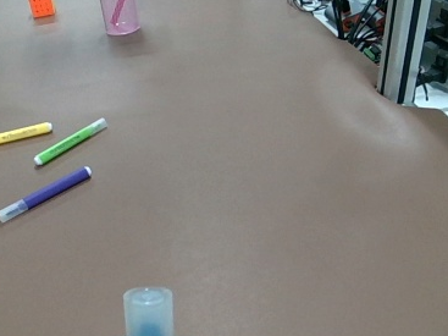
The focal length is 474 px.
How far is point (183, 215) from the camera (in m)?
0.552
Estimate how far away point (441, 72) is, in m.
0.724
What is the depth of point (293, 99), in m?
0.748
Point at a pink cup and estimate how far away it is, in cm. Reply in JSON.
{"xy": [118, 7], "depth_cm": 107.2}
